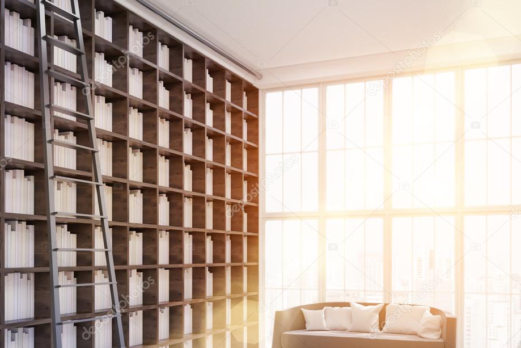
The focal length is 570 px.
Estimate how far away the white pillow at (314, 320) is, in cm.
681.6
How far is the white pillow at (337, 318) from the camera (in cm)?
679.7
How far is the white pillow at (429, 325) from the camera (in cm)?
606.2
